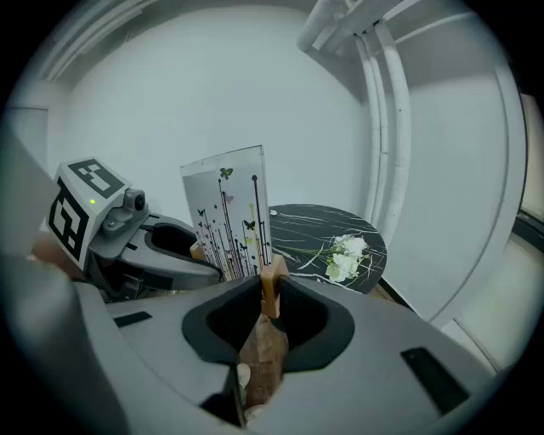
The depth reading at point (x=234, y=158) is 9.6 cm.
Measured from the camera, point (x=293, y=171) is 88.9 cm away.
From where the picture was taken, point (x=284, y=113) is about 72.8 cm away.
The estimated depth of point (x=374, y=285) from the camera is 26.7 cm.
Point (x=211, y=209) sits 11.5 cm from the camera.
